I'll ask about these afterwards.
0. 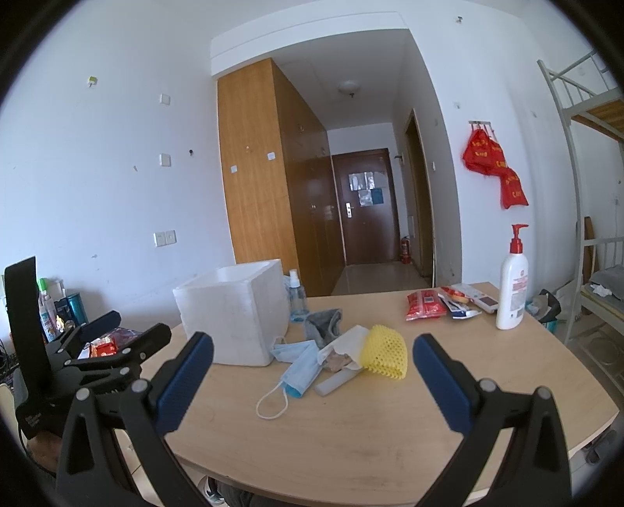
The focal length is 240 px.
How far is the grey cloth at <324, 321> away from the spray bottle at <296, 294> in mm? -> approx. 139mm
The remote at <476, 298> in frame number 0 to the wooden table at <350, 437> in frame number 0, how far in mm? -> approx. 428mm
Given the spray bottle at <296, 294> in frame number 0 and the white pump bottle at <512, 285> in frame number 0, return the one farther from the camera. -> the spray bottle
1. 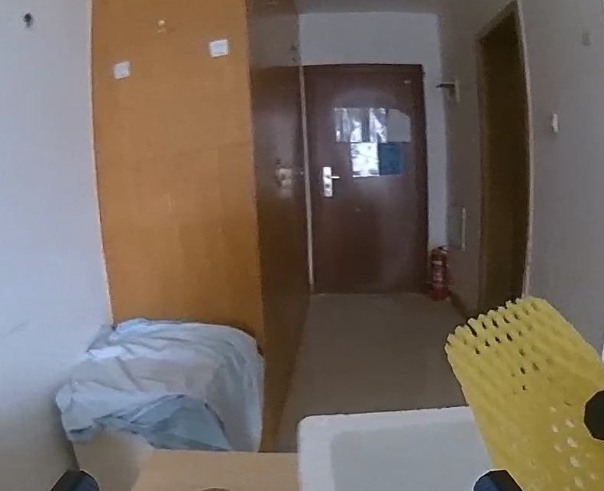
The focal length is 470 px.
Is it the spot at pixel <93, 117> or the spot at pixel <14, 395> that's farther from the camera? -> the spot at pixel <93, 117>
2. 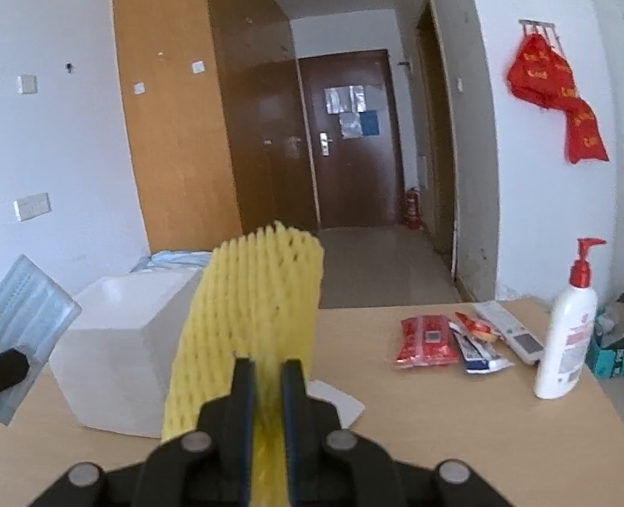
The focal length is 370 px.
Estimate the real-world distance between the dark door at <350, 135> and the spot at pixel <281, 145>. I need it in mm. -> approx. 1459mm
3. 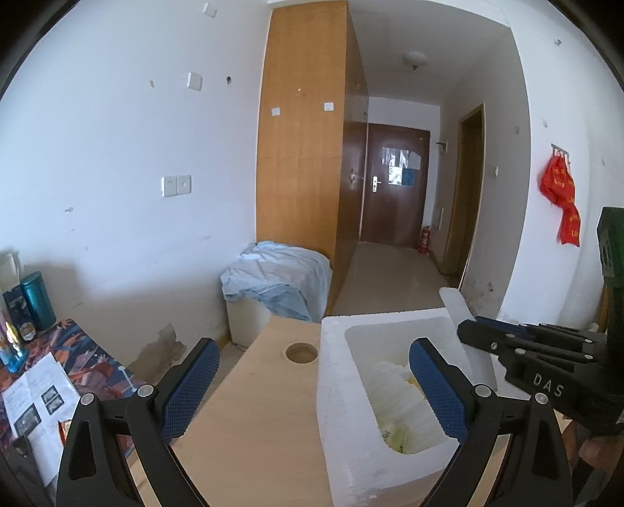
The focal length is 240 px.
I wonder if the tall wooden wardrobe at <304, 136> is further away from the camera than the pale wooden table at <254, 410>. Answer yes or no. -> yes
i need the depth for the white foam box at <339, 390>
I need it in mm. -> approx. 158mm
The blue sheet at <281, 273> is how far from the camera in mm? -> approx. 1324mm
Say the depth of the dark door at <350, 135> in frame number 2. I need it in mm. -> approx. 4000mm
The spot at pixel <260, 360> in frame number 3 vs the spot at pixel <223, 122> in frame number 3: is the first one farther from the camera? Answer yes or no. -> no
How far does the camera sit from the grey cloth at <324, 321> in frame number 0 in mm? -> approx. 441mm
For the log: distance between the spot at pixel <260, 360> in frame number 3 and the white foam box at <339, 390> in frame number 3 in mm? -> approx. 272mm
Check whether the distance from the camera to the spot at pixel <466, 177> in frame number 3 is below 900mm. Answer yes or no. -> no
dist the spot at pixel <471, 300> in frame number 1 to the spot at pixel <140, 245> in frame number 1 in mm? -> approx. 2407mm
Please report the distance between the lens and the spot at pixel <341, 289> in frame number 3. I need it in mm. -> approx. 2309mm
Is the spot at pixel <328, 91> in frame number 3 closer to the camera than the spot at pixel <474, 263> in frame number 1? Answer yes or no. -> yes
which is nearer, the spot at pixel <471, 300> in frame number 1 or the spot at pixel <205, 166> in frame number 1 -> the spot at pixel <205, 166> in frame number 1
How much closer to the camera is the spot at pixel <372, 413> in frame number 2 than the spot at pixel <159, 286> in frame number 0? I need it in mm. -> 814mm
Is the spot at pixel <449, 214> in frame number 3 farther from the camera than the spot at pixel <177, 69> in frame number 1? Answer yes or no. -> yes
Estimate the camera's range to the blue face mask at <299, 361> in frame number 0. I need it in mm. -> approx. 341mm
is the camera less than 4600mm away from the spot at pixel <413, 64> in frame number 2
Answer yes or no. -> yes
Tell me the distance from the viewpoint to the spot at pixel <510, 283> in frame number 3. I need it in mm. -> approx. 1226mm
